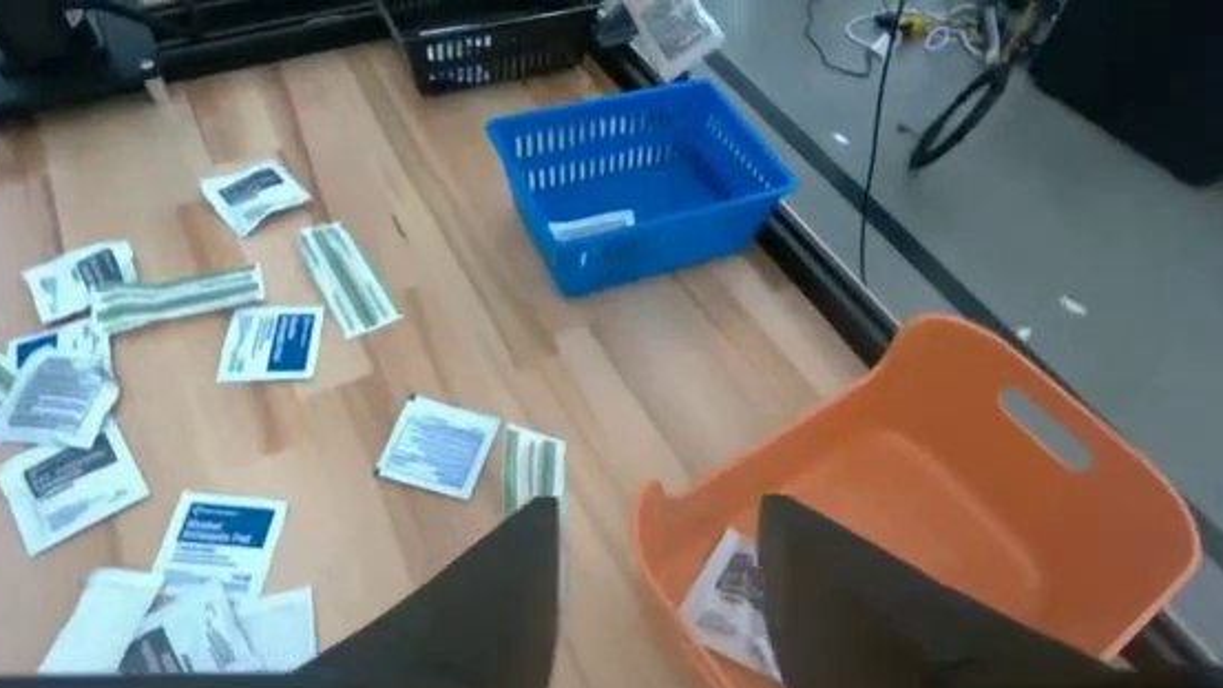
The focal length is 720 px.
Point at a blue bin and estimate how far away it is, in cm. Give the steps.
Position in the image: (651, 153)
Edge pixels: (520, 212), (766, 146)
Size in the image = sqrt((766 - 520)**2 + (212 - 146)**2) = 255 px
Actual size ~ 15.4 cm
Distance from the camera = focal length * actual size / size in the image = 720 * 15.4 / 255 = 43.5 cm
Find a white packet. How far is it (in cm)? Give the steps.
Position in the image: (257, 191)
Edge pixels: (218, 211), (288, 173)
Size in the image = sqrt((288 - 218)**2 + (211 - 173)**2) = 80 px
Actual size ~ 5.0 cm
Distance from the camera = focal length * actual size / size in the image = 720 * 5.0 / 80 = 45.0 cm
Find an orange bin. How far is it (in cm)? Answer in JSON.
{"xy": [1053, 534], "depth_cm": 32.7}
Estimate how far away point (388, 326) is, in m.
0.40
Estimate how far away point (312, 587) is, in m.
0.32
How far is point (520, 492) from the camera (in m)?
0.34
